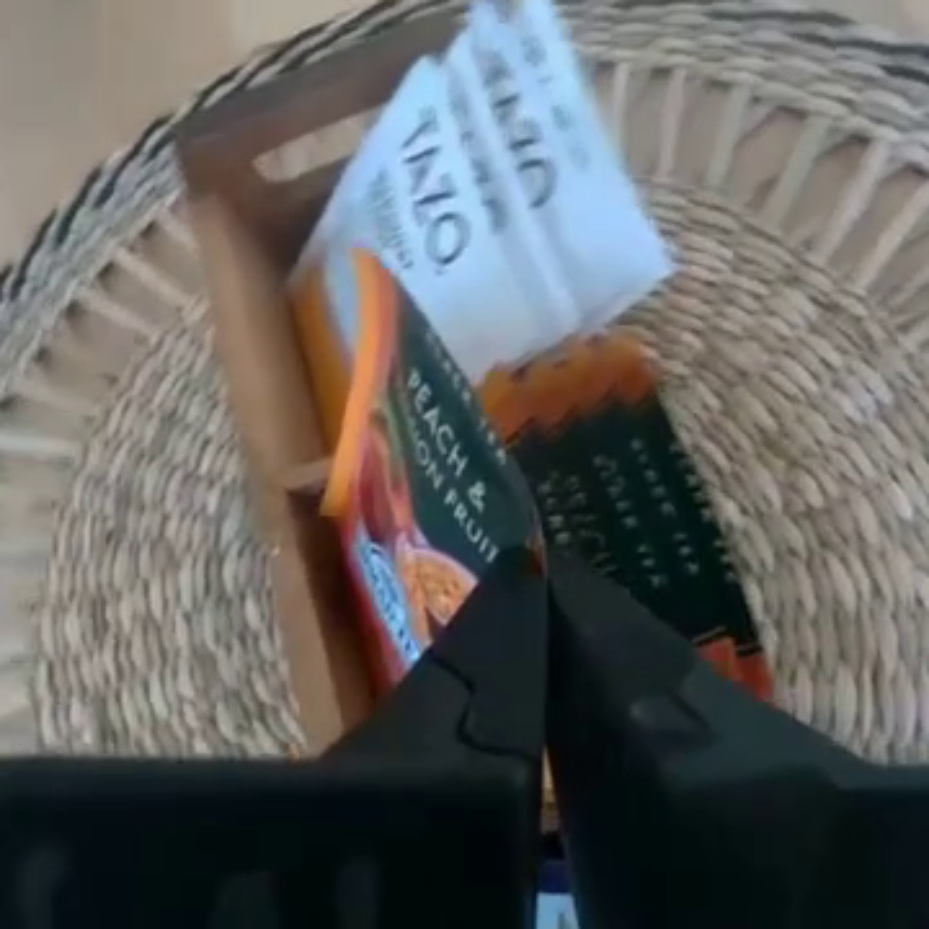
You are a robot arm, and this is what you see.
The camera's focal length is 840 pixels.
> does the tool need to go right to center on the tea sachets near <439, 478>
No.
> how far till the fingertips are even with the tea sachets near <439, 478>
1.0 inches.
